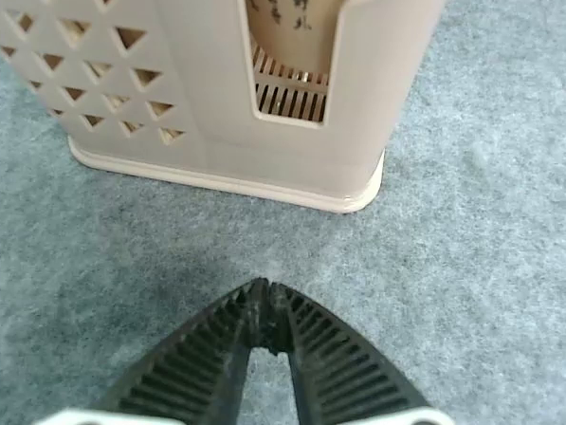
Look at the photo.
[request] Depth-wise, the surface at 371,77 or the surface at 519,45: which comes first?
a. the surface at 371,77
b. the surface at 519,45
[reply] a
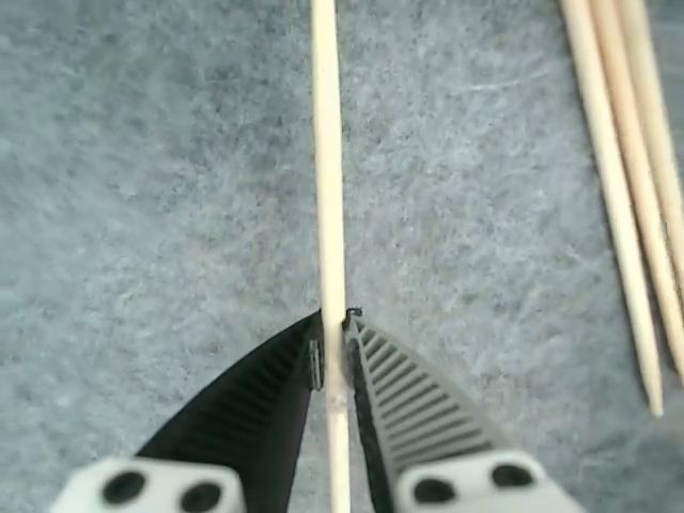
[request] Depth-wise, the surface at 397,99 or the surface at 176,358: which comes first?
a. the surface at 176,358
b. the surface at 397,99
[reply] b
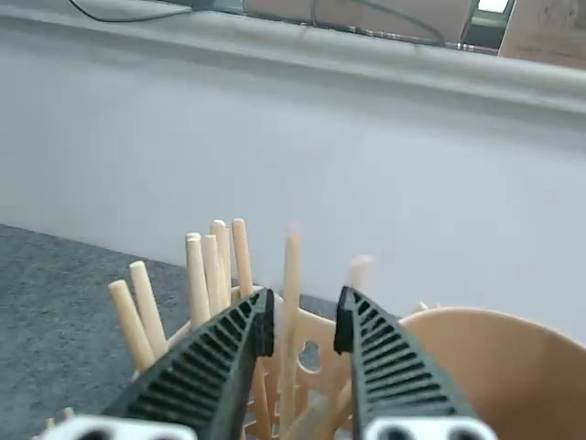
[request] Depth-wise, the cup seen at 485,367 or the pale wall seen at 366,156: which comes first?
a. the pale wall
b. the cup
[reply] b
